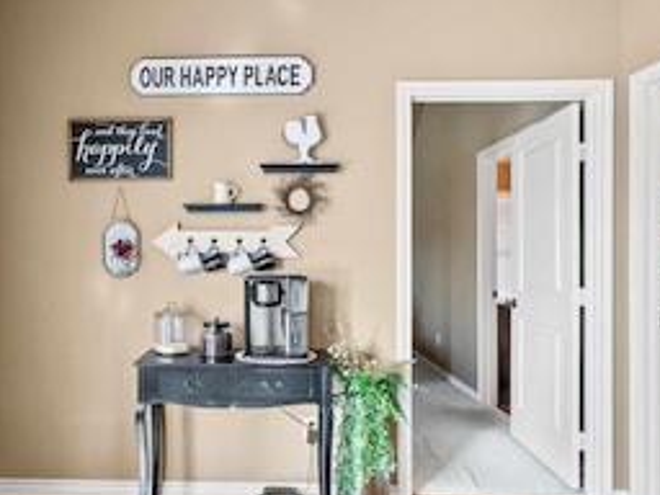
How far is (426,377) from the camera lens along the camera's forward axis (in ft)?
22.3

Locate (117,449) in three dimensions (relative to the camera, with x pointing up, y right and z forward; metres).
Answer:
(-1.03, -1.10, 3.15)

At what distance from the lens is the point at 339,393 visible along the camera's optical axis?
3.03 m

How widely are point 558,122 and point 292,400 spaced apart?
2.06 metres

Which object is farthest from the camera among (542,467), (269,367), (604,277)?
(542,467)

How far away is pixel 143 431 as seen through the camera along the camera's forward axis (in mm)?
2800

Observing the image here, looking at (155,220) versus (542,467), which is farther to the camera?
(542,467)

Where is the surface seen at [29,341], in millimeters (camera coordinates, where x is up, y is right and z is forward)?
(-481, -1549, 3112)

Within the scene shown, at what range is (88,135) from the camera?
3115 millimetres

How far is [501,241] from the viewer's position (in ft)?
17.5

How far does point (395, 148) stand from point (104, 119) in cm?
146

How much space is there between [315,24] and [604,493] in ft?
8.86

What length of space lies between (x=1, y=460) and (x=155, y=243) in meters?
1.36

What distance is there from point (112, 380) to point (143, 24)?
180 centimetres

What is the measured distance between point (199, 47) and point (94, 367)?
5.58ft

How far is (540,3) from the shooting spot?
335 centimetres

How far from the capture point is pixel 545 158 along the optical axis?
3840 mm

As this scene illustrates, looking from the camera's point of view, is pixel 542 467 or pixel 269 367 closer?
pixel 269 367

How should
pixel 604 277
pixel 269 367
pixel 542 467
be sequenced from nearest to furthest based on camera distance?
pixel 269 367, pixel 604 277, pixel 542 467

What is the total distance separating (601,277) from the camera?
3.35 m

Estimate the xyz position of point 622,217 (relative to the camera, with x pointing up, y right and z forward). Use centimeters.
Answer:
(14, 136, 333)

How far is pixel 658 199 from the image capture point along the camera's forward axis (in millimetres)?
3222

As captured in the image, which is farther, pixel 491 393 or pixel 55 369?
pixel 491 393
